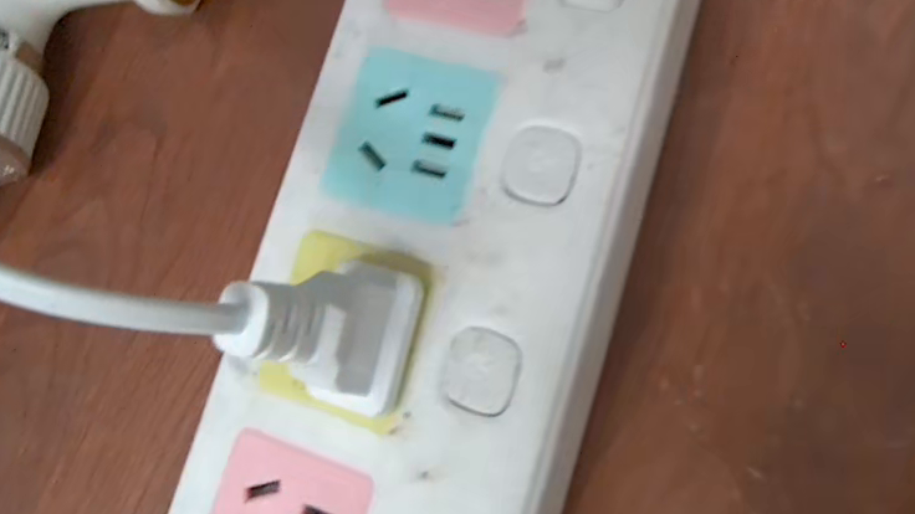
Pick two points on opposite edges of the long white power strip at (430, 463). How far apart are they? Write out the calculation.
Real size ~ 7.6 cm
Edge pixels: (213, 388), (561, 508)
Size in pixels = sqrt((561 - 213)**2 + (508 - 388)**2) = 368 px
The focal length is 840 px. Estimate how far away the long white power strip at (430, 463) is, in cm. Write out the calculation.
Distance = focal length * real size / size in pixels = 840 * 7.6 / 368 = 17.3 cm
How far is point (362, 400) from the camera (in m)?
0.16
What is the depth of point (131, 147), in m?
0.23
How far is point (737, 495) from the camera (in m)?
0.17
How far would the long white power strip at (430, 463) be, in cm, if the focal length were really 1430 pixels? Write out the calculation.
Distance = focal length * real size / size in pixels = 1430 * 7.6 / 368 = 29.5 cm
